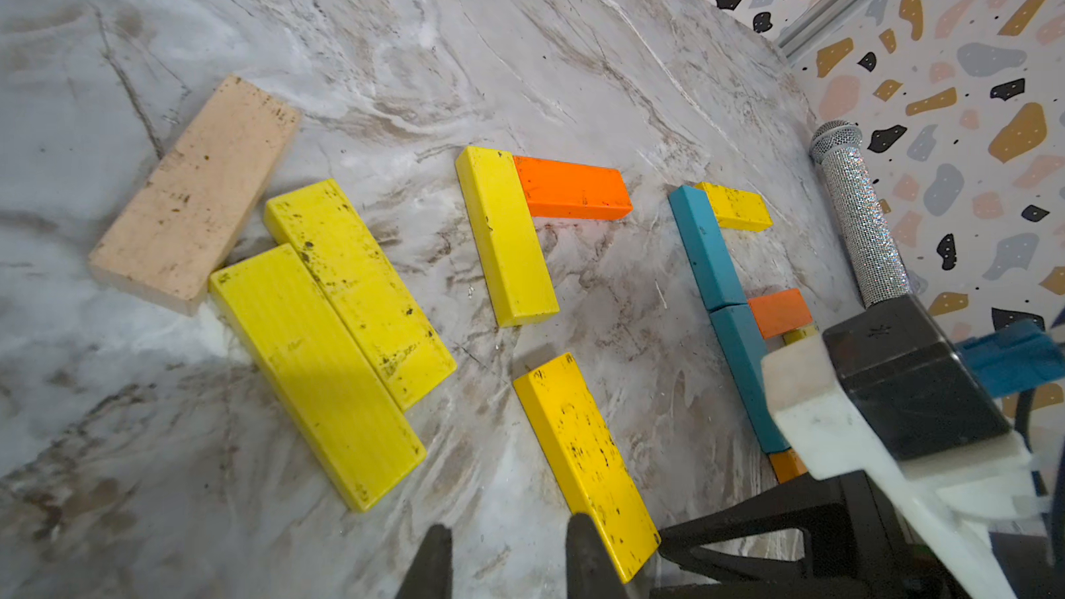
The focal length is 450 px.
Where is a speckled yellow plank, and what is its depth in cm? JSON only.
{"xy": [561, 408], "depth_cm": 19.8}
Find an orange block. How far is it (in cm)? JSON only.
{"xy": [565, 190], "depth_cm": 25.7}
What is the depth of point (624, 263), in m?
0.284
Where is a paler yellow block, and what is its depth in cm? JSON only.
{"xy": [340, 405], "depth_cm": 15.4}
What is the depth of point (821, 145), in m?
0.535
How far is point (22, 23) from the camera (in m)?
0.156
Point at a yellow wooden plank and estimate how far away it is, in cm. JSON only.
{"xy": [521, 289], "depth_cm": 21.0}
